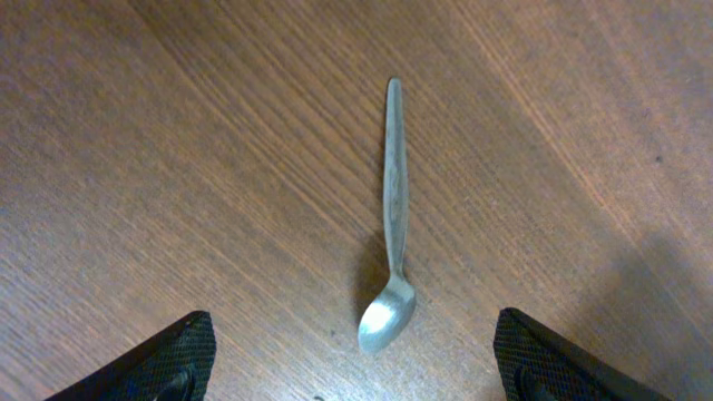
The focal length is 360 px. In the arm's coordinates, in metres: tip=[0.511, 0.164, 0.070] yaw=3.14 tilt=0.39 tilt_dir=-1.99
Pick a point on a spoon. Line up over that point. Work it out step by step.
Spoon: at (390, 311)
Spot straight below the gripper: (328, 256)
Gap right in the image: about 0.029 m
Gap up in the image: about -0.026 m
Image right, in the arm's axes = (cos(yaw), sin(yaw)) = (cos(3.14), sin(3.14)) = (-1.000, 0.002)
Image up, in the arm's axes = (-sin(yaw), cos(yaw)) = (-0.002, -1.000)
Move = gap right * image right + gap up * image up = 0.029 * (-1.000, 0.002) + (-0.026) * (-0.002, -1.000) = (-0.029, 0.026) m
New position = tip + move = (0.511, 0.164) + (-0.029, 0.026) = (0.482, 0.190) m
Distance to move = sqrt((-0.029)^2 + 0.026^2) = 0.039 m
Lined up to begin with (within 0.02 m)? 0.039 >= 0.02, so no
